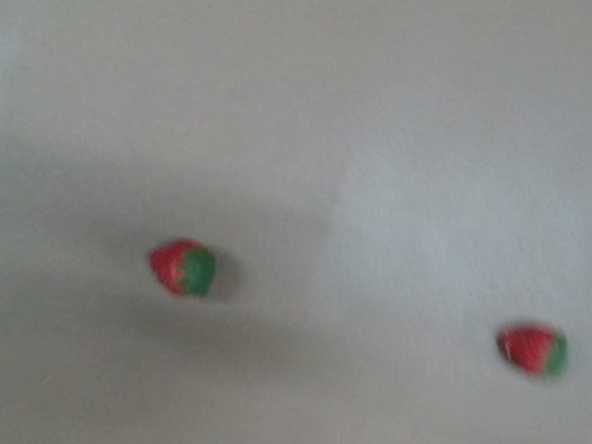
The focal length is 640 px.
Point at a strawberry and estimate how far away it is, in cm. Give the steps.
Position in the image: (535, 347)
Edge pixels: (500, 351), (566, 351)
Apparent size = 566 − 500 = 66 px
True size ≈ 3.7 cm
Distance from the camera = focal length × true size ÷ apparent size = 640 × 3.7 ÷ 66 = 35.9 cm
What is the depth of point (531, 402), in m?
0.379
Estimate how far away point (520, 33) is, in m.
0.368
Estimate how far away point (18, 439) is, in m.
0.372
